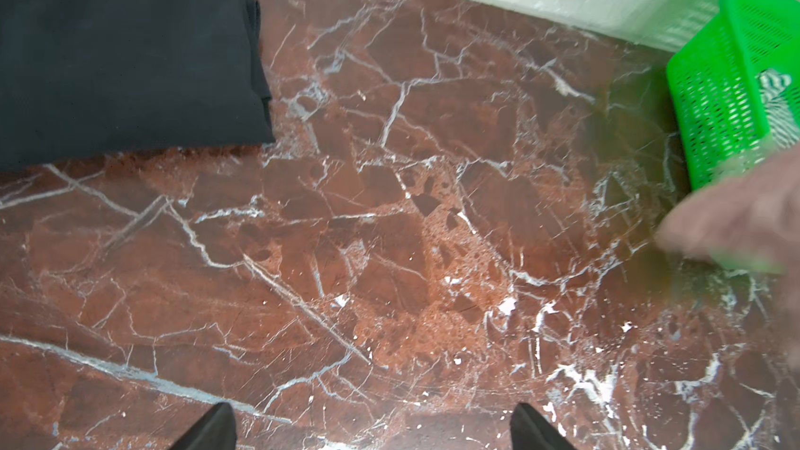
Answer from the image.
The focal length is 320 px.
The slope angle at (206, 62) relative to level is 2 deg.
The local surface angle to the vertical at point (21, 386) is 90 deg.
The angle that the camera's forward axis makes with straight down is 25 deg.
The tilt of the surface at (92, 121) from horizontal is 22 deg.
